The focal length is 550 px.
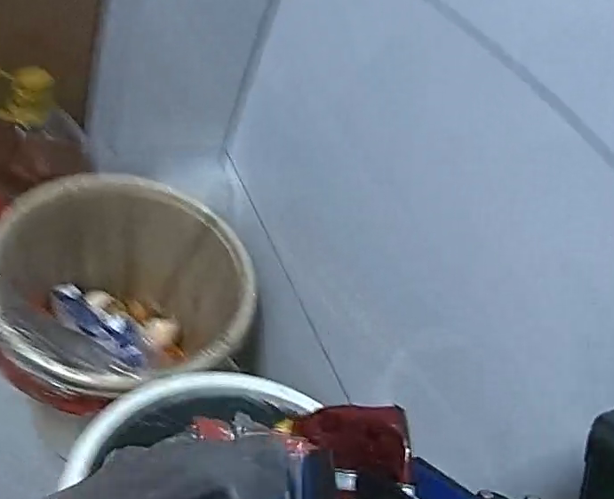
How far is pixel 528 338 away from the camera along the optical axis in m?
0.301

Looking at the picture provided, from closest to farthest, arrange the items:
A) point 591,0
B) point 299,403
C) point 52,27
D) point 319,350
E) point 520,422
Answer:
point 591,0 < point 520,422 < point 299,403 < point 319,350 < point 52,27

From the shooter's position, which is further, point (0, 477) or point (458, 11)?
point (0, 477)

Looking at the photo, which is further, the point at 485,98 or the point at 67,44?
the point at 67,44

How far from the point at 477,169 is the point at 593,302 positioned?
0.368 ft

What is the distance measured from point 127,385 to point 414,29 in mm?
352

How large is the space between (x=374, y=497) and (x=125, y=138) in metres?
0.499

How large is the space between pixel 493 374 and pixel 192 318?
0.420 metres

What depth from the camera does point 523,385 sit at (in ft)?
1.001

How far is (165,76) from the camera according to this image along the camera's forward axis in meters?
0.556

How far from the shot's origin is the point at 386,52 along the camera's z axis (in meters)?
0.398

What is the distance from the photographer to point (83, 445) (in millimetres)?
352

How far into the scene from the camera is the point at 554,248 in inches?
11.13

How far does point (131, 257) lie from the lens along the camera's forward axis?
2.176 feet

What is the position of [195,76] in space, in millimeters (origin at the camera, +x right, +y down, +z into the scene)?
(-119, -191, 572)

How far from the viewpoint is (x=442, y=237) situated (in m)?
0.363

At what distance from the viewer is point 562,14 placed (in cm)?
26.0

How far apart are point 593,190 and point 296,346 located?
355mm

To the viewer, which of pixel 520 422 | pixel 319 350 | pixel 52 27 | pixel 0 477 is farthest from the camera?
pixel 52 27

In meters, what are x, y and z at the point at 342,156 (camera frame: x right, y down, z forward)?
(0.030, -0.079, 0.459)

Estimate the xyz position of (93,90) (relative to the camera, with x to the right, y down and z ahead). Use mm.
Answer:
(-282, -220, 675)

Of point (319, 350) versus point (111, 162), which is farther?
point (111, 162)

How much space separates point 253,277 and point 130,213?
0.179 metres
